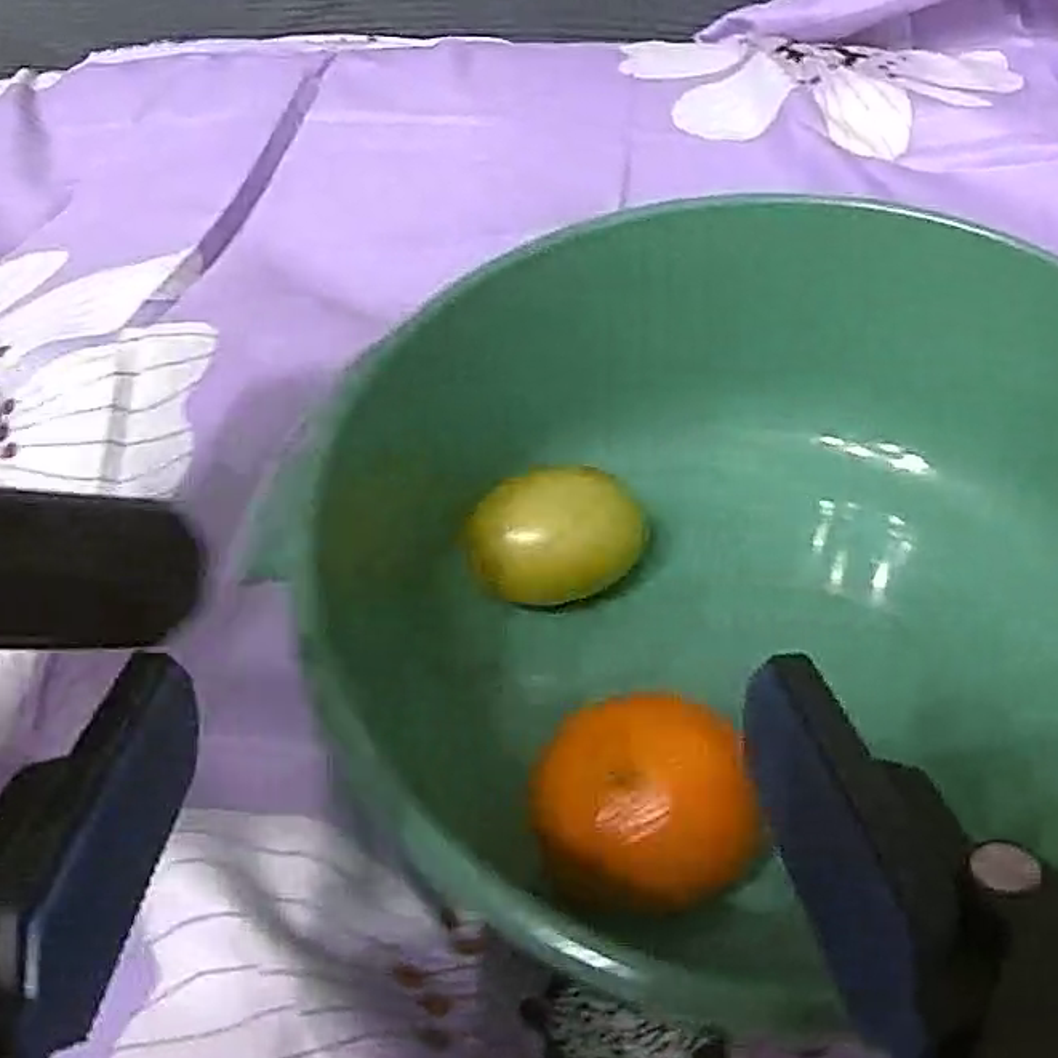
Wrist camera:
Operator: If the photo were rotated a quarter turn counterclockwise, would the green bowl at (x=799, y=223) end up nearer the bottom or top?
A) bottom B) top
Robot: B) top
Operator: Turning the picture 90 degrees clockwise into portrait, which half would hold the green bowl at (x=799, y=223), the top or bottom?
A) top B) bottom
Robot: B) bottom
